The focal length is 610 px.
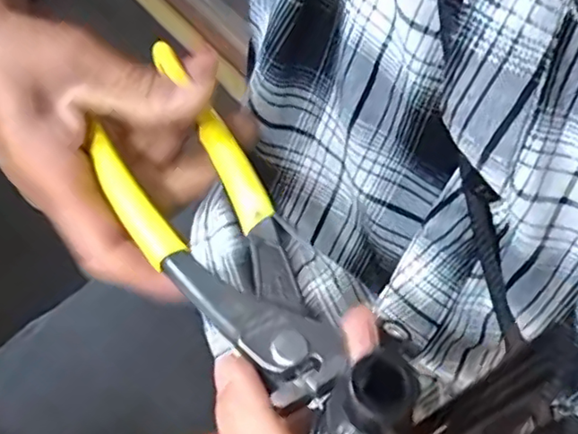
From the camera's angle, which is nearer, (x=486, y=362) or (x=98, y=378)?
(x=486, y=362)

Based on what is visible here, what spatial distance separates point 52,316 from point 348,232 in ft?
0.92

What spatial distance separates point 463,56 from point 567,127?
0.127 feet

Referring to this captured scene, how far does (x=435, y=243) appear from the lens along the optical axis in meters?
0.26

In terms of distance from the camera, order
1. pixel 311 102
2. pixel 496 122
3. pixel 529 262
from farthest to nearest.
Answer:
pixel 311 102
pixel 529 262
pixel 496 122

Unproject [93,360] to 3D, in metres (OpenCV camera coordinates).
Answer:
(-0.144, 0.106, 0.447)

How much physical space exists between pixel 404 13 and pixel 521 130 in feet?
0.19

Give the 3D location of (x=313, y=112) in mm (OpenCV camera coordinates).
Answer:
(11, -47, 273)

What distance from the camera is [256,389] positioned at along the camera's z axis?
168 mm

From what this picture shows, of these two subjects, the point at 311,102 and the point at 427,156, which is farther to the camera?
the point at 311,102

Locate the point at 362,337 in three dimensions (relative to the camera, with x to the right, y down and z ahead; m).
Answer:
(0.021, 0.034, 0.174)

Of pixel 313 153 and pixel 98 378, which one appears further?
pixel 98 378

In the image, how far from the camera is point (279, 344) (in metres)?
0.18

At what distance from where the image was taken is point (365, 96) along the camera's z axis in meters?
0.25

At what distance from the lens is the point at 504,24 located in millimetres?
170

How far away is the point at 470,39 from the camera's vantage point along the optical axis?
0.578 ft

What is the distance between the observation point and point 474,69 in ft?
0.59

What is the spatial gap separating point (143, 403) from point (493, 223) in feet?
1.04

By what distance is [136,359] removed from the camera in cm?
46.0

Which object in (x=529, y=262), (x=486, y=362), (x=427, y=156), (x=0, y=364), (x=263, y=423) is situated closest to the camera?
(x=263, y=423)

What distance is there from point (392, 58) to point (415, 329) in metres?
0.12

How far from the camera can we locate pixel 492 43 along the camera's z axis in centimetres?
17.3

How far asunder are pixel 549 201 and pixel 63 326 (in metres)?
0.37
